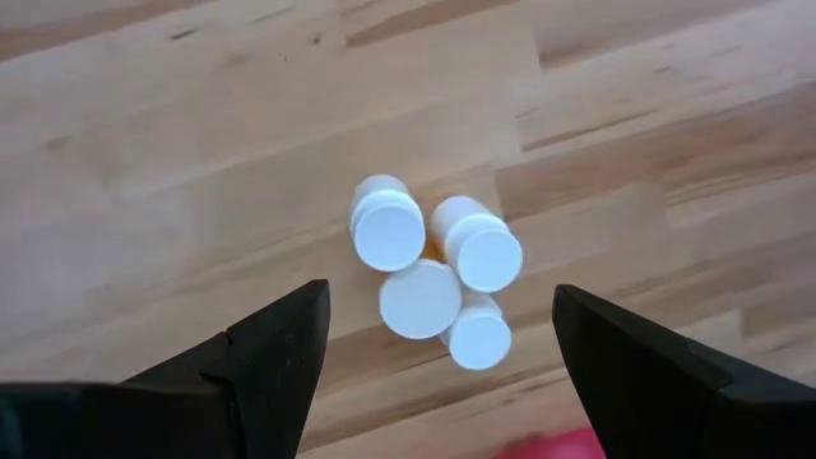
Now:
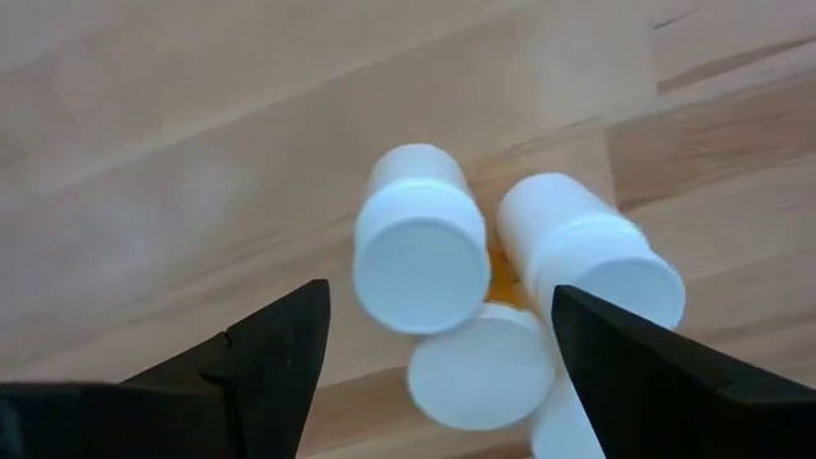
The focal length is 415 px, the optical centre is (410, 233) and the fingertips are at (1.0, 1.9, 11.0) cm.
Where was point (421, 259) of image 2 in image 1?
[390, 228]
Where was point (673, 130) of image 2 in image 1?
[532, 174]
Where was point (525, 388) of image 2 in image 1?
[445, 309]
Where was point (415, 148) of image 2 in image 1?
[381, 177]
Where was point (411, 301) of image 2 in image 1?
[385, 251]
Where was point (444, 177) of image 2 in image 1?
[400, 191]
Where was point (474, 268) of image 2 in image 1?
[418, 234]
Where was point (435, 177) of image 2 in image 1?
[395, 190]
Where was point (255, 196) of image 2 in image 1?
[277, 204]
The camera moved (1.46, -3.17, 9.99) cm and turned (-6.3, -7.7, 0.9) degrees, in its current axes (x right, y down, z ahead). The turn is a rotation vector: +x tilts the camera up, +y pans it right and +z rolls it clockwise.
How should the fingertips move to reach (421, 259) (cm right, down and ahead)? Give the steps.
Match in image 1: (390, 228)
Lens distortion: small
With the camera's turn undone = (390, 228) rotated by (6.3, 7.7, -0.9) degrees = (446, 182)
Shift in y = 182 − 259 = -77 px
Pixels from centre = 182 − 233 = -51 px
Depth = (focal length × move down − pixels from centre × move ahead) ÷ shift = (415 × (-3.17) − (-51) × 9.99) ÷ (-77) = (-1315.55 − (-509.49)) ÷ (-77) = -806.06 ÷ (-77) = 10.5 cm
Right of the camera = (x − centre x) × depth ÷ focal length = (421 − 410) × 10.5 ÷ 415 = 0.3 cm
Down from the camera = (y − centre y) × depth ÷ focal length = (259 − 233) × 10.5 ÷ 415 = 0.7 cm
From the fingertips = (right, down, depth) − fingertips = (0.3, 0.7, 10.5) − (1.0, 1.9, 11.0) = (-0.7, -1.2, -0.5) cm
Between the fingers? maybe
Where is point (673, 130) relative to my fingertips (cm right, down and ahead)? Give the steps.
Match in image 1: (532, 174)
Lens distortion: small
With the camera's turn undone = (532, 174) rotated by (6.3, 7.7, -0.9) degrees = (598, 120)
Shift in x = 598 − 673 = -75 px
Pixels from centre = 598 − 410 = 188 px
Depth = (focal length × move right − pixels from centre × move ahead) ÷ shift = (415 × 1.46 − 188 × 9.99) ÷ (-75) = (605.9 − 1878.12) ÷ (-75) = -1272.22 ÷ (-75) = 17.0 cm
Right of the camera ≈ 11.0 cm
Down from the camera ≈ -4.2 cm
From the fingertips = (right, down, depth) − fingertips = (11.0, -4.2, 17.0) − (1.0, 1.9, 11.0) = (10.0, -6.1, 6.0) cm
Between the fingers? no
